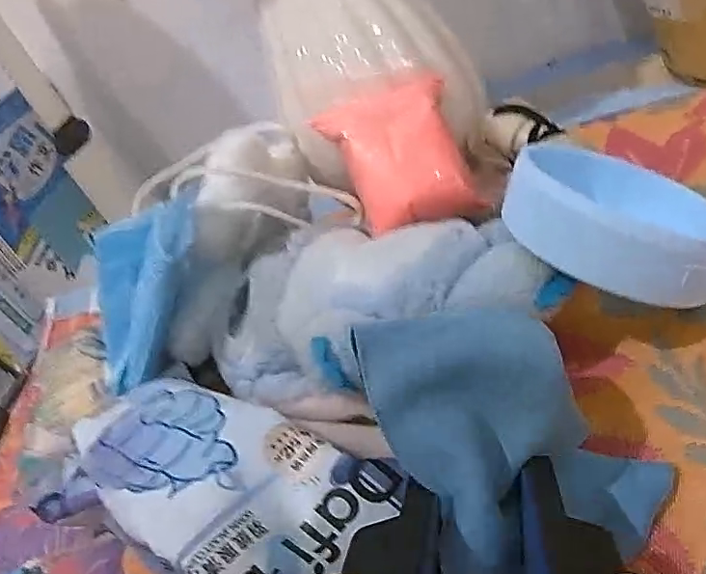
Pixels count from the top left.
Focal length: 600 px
**Question:** Which is closer to the camera if you compare the spot at (253,44) and the spot at (110,299)?
**Answer:** Closer: the spot at (110,299)

**Question:** How much distance separates the camera from the spot at (503,168)?
**Answer:** Looks like 23.3 centimetres.

**Question:** If I'm looking through this camera, how far away is the spot at (88,388)?
**Answer:** That's 26.3 centimetres.

**Question:** In this picture, how far from the camera is the spot at (583,158)?
**Answer:** 17.7 centimetres.

**Question:** is the spot at (662,523) closer than 16 centimetres to the camera
**Answer:** yes

**Question:** How much distance separates the camera from the spot at (43,10)?
**Answer:** Maybe 48.0 centimetres.

**Question:** how far away is the spot at (110,299) from the spot at (662,523)
**Answer:** Looks like 19.3 centimetres.

